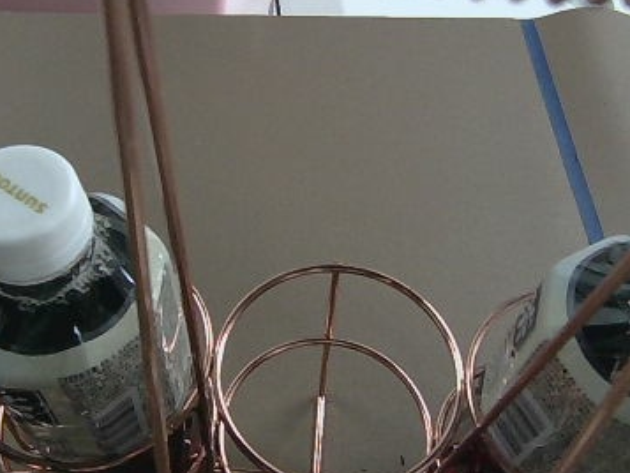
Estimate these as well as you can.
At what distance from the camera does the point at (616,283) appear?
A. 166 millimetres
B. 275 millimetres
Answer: A. 166 millimetres
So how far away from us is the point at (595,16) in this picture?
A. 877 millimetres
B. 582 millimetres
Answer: B. 582 millimetres
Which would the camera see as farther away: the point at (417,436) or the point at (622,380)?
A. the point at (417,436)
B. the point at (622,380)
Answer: A. the point at (417,436)
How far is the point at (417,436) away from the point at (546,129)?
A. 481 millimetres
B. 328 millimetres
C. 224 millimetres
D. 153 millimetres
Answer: C. 224 millimetres
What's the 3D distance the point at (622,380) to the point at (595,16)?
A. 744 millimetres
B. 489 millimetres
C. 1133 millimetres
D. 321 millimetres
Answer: B. 489 millimetres
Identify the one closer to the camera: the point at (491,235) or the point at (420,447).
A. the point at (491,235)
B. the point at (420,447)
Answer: B. the point at (420,447)
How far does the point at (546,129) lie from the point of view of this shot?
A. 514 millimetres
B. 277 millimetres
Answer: A. 514 millimetres
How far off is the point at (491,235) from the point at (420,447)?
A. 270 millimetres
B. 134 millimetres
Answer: B. 134 millimetres
